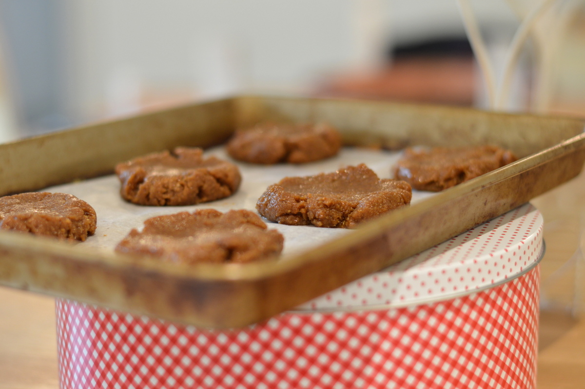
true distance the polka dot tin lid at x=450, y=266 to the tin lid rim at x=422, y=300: 1.9 cm
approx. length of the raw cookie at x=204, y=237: 7.1 cm
